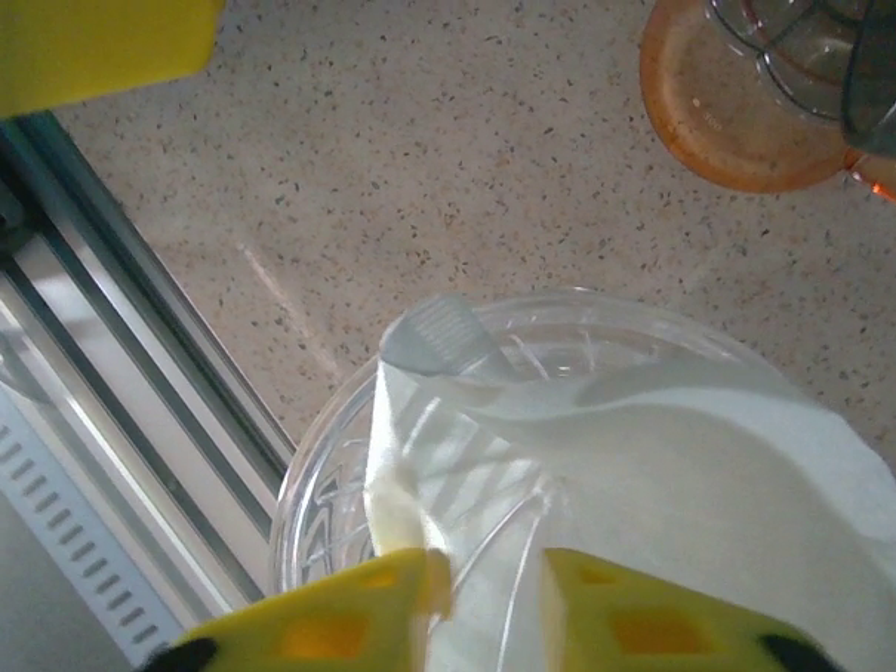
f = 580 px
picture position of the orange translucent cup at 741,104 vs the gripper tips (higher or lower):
higher
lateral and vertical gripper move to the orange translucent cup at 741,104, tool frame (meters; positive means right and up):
[0.11, 0.06]
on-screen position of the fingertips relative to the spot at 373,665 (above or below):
above
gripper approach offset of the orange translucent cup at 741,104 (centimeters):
20
